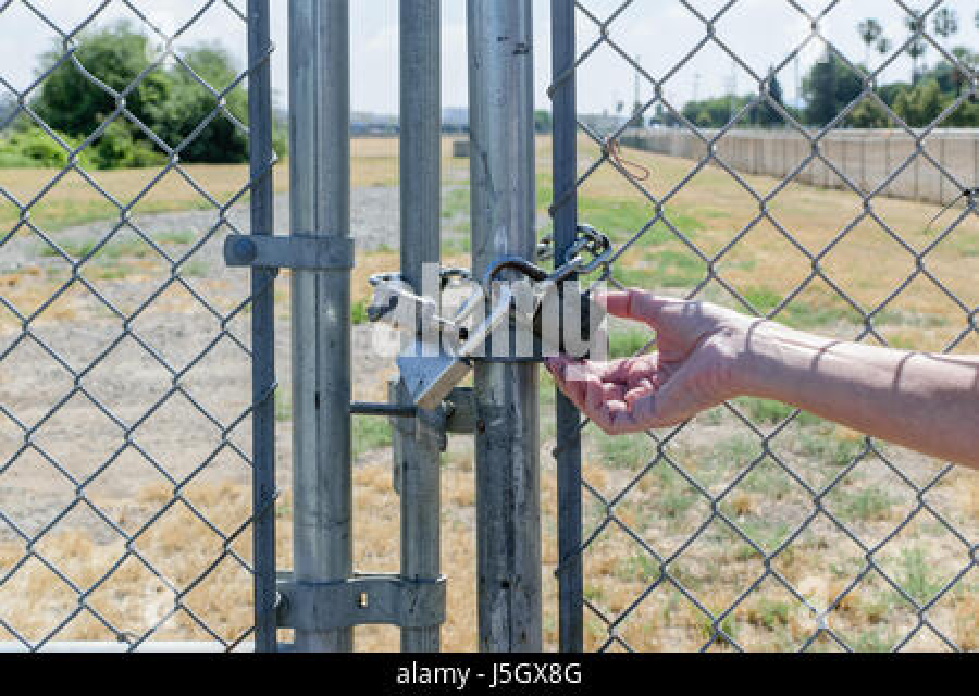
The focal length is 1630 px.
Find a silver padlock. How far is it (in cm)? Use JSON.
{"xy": [451, 351], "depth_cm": 109.1}
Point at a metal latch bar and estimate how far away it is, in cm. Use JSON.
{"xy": [362, 603], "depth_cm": 116.0}
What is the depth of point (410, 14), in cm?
109.2
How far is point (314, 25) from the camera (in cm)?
109.4
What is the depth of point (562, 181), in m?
1.121
